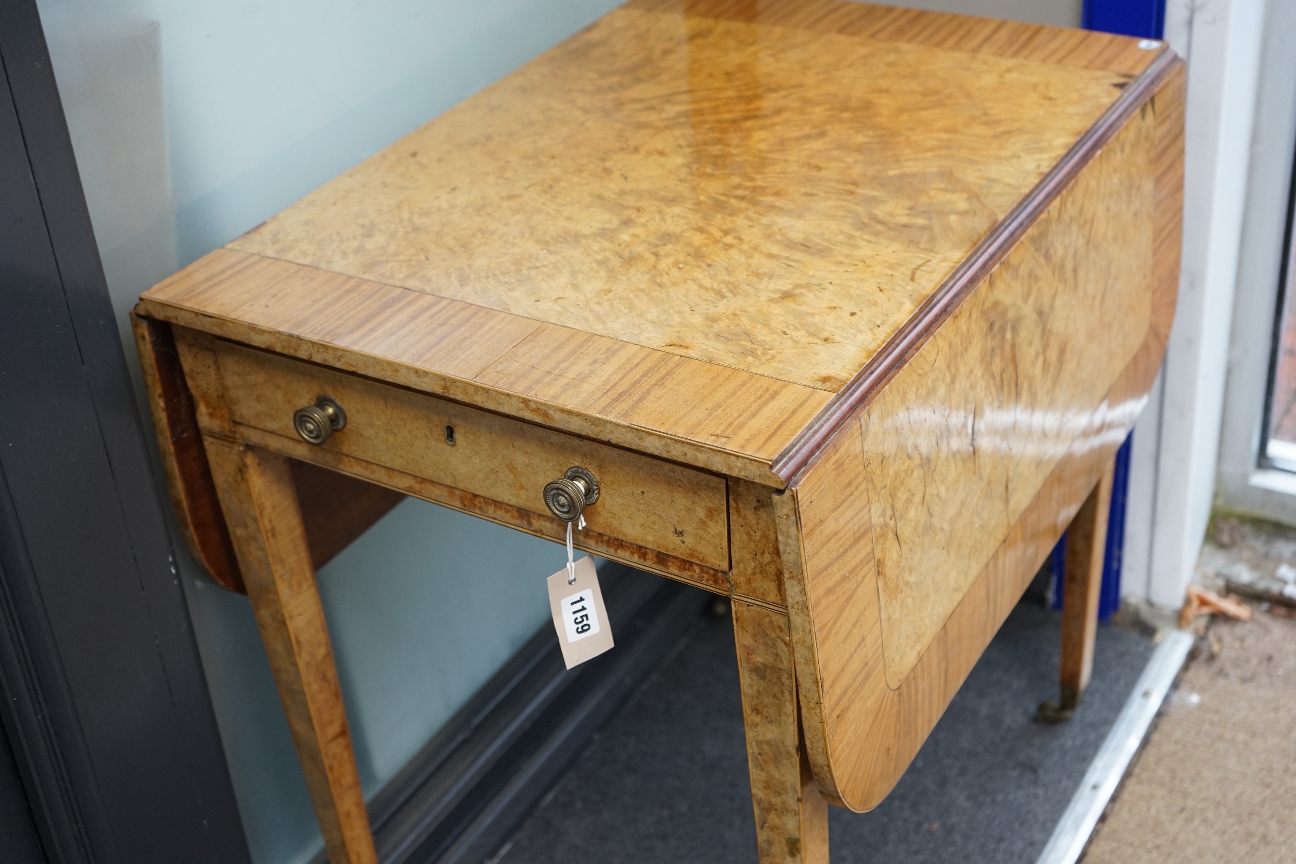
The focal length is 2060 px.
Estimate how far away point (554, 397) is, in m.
1.380
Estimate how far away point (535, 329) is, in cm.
145.3
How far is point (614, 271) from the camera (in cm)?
150.9
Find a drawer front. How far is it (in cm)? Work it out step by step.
Position in the image: (482, 454)
Endpoints: (222, 372), (727, 527)
Span in the image = √((727 − 222)² + (527 − 372)²) = 528 px
Actual span ≈ 37.6 cm
Depth = focal length × actual span / span in the image = 2060 × 37.6 / 528 = 146.7 cm
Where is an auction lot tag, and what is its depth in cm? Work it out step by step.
Position in the image: (579, 613)
Endpoints: (576, 562), (585, 661)
Span in the image = √((585 − 576)² + (661 − 562)²) = 99 px
Actual span ≈ 7.1 cm
Depth = focal length × actual span / span in the image = 2060 × 7.1 / 99 = 147.7 cm
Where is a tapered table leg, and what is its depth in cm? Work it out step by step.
Position in the image: (1081, 599)
Endpoints: (1060, 720), (1107, 464)
Span in the image = √((1107 − 1060)² + (720 − 464)²) = 260 px
Actual span ≈ 26.3 cm
Depth = focal length × actual span / span in the image = 2060 × 26.3 / 260 = 208.4 cm
